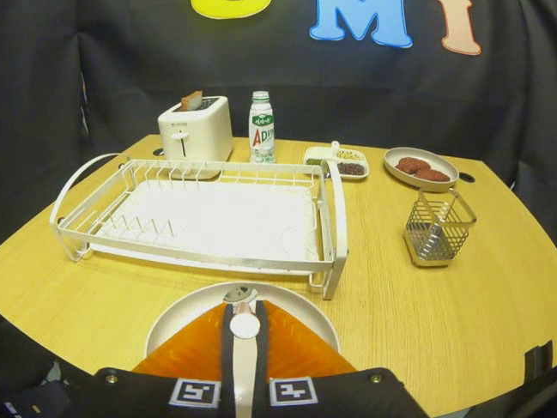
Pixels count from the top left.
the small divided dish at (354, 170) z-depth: 24 in
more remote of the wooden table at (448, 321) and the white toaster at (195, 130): the white toaster
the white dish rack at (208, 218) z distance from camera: 18 in
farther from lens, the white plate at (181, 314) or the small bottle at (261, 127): the small bottle
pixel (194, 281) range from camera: 13 in
